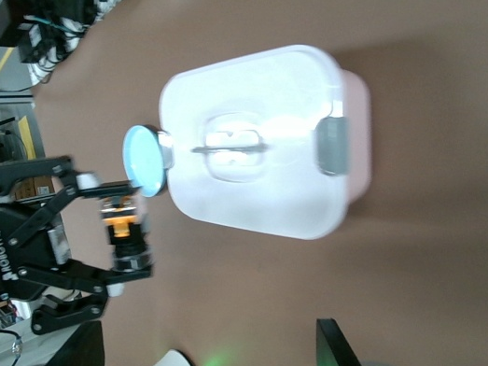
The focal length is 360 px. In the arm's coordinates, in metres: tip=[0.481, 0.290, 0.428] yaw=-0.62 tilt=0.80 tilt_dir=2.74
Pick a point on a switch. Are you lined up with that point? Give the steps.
Switch: pixel (124, 234)
Going straight down, the gripper lands at: (459, 175)
Gap right in the image: about -0.145 m
Gap up in the image: about -0.007 m
Image right, in the arm's axes = (cos(yaw), sin(yaw)) = (cos(-0.62), sin(-0.62)) = (0.814, -0.581)
Image up, in the arm's axes = (-sin(yaw), cos(yaw)) = (0.581, 0.814)
Move = gap right * image right + gap up * image up = -0.145 * (0.814, -0.581) + (-0.007) * (0.581, 0.814) = (-0.122, 0.079) m
Target = tip + move = (0.481, 0.290) + (-0.122, 0.079) = (0.359, 0.369) m
Length of the move = sqrt((-0.122)^2 + 0.079^2) = 0.145 m
Lined up (within 0.02 m)? 0.145 >= 0.02, so no
